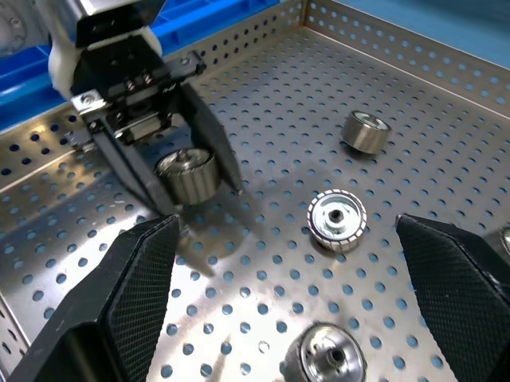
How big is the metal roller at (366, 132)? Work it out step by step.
Physical size ≈ 3.5 cm
Endpoints: (345, 122), (384, 142)
Size in pixels = √((384 − 345)² + (142 − 122)²) = 44 px
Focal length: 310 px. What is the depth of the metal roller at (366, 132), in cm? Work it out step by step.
Distance = focal length × physical size ÷ size in pixels = 310 × 3.5 ÷ 44 = 24.7 cm
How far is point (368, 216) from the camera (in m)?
0.236
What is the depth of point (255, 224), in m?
0.229
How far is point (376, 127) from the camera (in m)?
0.250
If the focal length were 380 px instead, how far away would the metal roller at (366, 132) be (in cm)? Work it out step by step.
Distance = focal length × physical size ÷ size in pixels = 380 × 3.5 ÷ 44 = 30.2 cm
